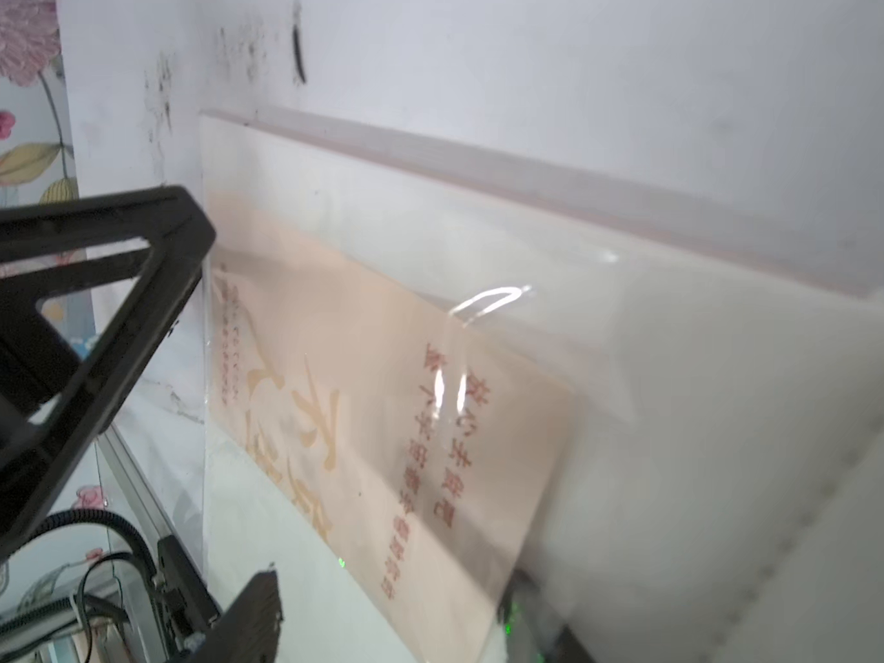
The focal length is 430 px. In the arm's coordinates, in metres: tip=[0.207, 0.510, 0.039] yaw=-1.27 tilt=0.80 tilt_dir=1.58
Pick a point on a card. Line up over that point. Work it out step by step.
Card: pixel (385, 453)
Spot straight below the gripper: (438, 562)
Gap right in the image ≈ -0.018 m
Gap up in the image ≈ 0.021 m
Image right, in the arm's axes = (cos(yaw), sin(yaw)) = (cos(-1.27), sin(-1.27)) = (0.296, -0.955)
Image up, in the arm's axes = (-sin(yaw), cos(yaw)) = (0.955, 0.296)
Move = gap right × image right + gap up × image up = -0.018 × (0.296, -0.955) + 0.021 × (0.955, 0.296) = (0.015, 0.023) m
Goal = tip + move = (0.207, 0.510) + (0.015, 0.023) = (0.222, 0.533) m
Length of the move = √(0.015² + 0.023²) = 0.027 m
Lined up to begin with (within 0.02 m)? 0.027 ≥ 0.02, so no
